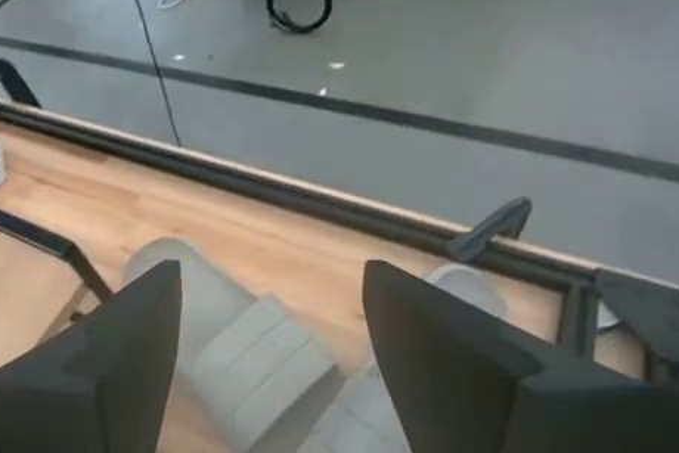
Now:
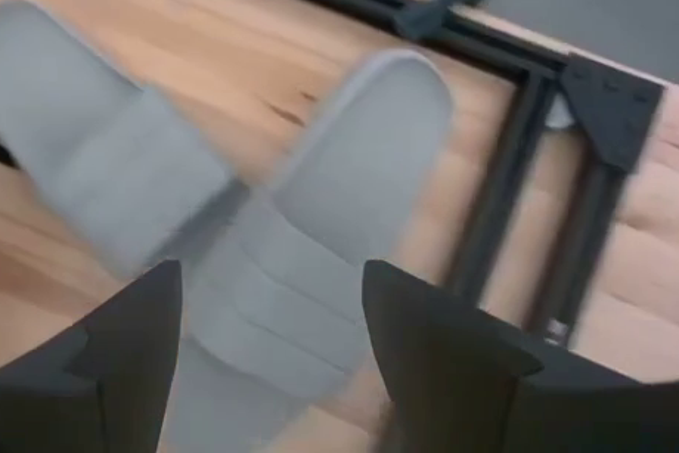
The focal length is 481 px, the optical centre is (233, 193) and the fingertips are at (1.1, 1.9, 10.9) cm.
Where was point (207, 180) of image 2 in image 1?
[315, 362]
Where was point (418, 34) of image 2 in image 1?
[468, 257]
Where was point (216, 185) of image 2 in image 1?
[323, 367]
